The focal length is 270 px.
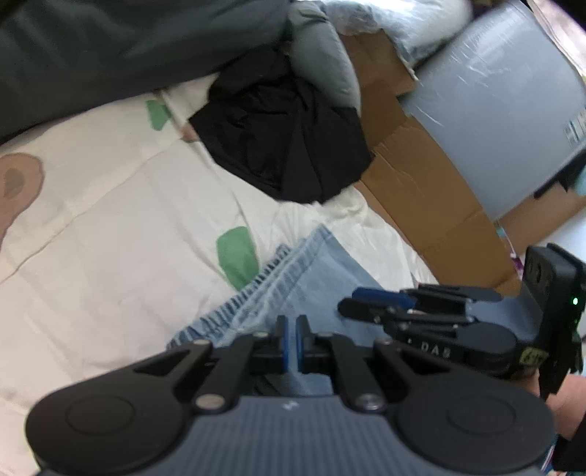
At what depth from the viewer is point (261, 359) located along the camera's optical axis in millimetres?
93

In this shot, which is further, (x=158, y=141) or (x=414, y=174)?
(x=414, y=174)

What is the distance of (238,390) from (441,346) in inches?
5.39

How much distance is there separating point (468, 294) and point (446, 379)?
180mm

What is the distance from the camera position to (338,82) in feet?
1.191

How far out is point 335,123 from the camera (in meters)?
0.374

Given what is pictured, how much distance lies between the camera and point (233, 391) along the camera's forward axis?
0.204ft

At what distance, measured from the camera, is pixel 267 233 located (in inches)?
11.32

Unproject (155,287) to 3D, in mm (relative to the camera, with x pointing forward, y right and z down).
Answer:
(184, -101, 25)

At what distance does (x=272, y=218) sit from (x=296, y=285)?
0.105 meters

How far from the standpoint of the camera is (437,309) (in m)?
0.213

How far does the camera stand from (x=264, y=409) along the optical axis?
0.056m

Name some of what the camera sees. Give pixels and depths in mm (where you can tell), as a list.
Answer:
- cream printed sheet (109, 227): 179 mm
- grey wrapped package (494, 110): 466 mm
- crumpled black garment (285, 146): 342 mm
- cardboard box (421, 183): 615 mm
- dark grey duvet (109, 47)

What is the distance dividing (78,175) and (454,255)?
77.5cm

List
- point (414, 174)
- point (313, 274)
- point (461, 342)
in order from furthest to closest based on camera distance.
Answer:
point (414, 174), point (313, 274), point (461, 342)

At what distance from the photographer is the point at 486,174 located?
1.810ft

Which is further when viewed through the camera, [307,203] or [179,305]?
[307,203]

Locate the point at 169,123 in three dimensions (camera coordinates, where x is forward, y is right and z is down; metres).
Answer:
(0.275, -0.147, -0.155)
